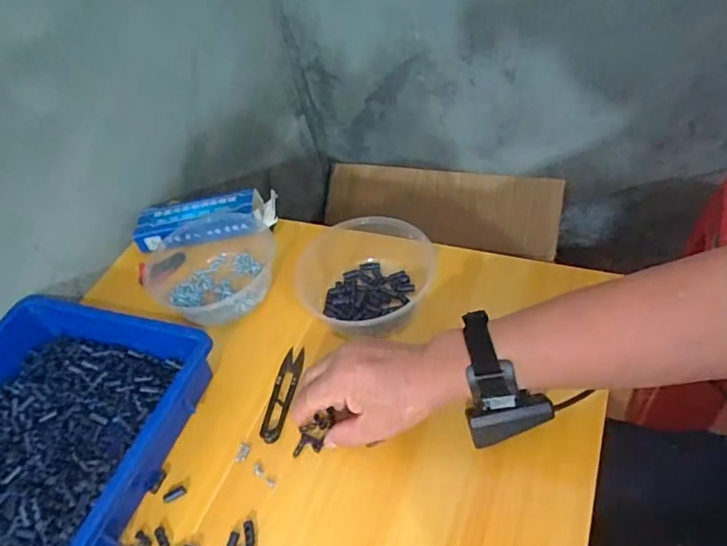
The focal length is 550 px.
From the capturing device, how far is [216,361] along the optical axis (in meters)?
0.58

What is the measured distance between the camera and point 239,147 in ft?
2.95

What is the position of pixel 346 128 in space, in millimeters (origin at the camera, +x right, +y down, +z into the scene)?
(-31, -265, 1010)

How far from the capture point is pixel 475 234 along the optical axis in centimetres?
108.4

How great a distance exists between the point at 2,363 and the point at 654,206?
0.95 m

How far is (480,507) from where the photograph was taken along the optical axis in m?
0.45

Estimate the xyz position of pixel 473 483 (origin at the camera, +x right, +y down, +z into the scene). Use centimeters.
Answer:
(9.3, 17.8, 46.4)

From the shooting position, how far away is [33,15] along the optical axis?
54.6 cm

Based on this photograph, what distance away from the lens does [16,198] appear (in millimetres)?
577

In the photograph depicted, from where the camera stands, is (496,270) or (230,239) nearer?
(496,270)

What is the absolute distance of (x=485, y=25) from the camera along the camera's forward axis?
81.6 cm

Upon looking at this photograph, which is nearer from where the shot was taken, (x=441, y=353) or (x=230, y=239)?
(x=441, y=353)

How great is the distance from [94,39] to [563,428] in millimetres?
641

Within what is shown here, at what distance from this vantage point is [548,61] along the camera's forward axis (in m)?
0.83

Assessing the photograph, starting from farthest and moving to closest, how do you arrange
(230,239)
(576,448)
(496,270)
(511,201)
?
(511,201), (230,239), (496,270), (576,448)

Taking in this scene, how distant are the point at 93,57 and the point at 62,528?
19.31 inches

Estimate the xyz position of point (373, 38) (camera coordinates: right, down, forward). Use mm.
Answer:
(15, -352, 824)

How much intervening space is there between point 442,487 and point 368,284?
22.0cm

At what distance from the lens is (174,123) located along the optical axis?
778mm

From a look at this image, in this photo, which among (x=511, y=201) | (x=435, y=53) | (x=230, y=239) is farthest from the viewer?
(x=511, y=201)

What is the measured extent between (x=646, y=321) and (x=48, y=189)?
23.67 inches

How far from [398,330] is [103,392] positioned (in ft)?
0.99

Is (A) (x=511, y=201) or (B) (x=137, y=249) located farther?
(A) (x=511, y=201)
